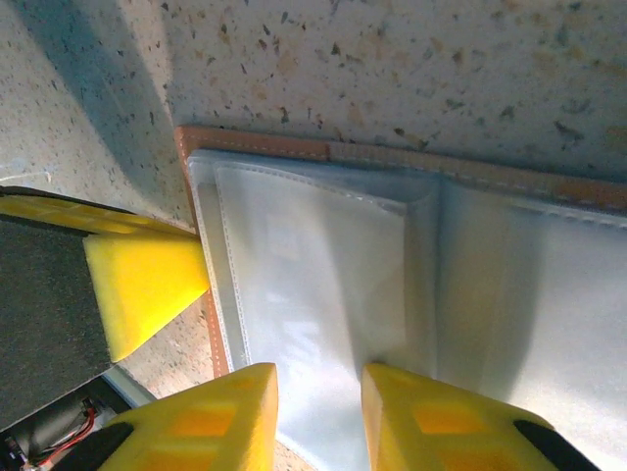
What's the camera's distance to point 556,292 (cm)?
Approximately 6.4 cm.
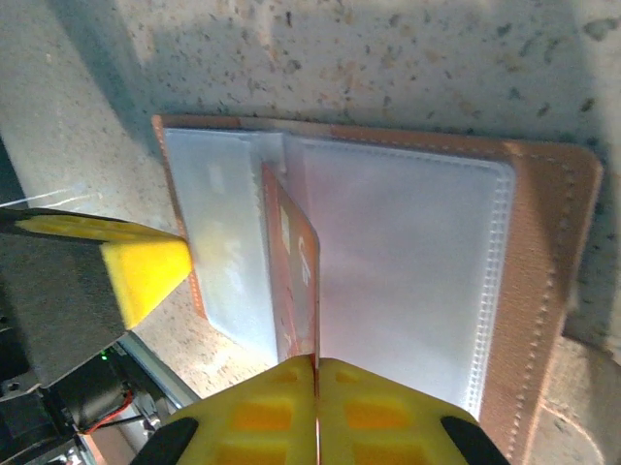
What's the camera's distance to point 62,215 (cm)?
Approximately 16.5 cm.
